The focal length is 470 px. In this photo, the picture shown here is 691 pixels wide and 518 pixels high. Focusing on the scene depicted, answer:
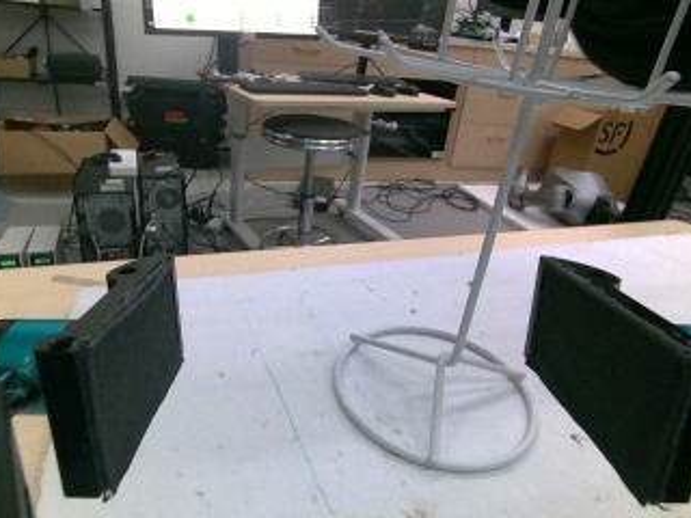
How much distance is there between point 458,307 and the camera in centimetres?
43.7

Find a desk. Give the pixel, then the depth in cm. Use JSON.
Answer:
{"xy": [337, 102], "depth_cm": 149.2}

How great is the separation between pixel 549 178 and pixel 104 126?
8.166 feet

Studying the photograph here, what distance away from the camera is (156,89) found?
99.59 inches

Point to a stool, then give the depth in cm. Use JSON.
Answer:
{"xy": [314, 134], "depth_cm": 137.4}

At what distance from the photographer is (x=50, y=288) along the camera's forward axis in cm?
40.1

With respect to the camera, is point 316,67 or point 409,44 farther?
point 316,67

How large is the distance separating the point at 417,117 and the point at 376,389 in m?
2.77

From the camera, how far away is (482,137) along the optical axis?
3049 mm

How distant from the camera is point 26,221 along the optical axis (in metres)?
1.95

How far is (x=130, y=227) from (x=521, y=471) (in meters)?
1.41

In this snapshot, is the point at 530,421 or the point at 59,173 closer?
the point at 530,421

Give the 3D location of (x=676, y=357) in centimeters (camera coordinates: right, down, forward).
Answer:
(4.5, 1.3, 6.8)

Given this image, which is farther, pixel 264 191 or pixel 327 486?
pixel 264 191

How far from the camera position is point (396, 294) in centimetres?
44.4

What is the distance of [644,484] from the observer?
7.3cm

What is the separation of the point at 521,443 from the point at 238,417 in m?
0.17

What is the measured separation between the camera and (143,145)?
265.2cm

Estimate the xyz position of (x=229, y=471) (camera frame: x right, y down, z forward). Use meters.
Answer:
(-0.061, 0.113, 0.243)
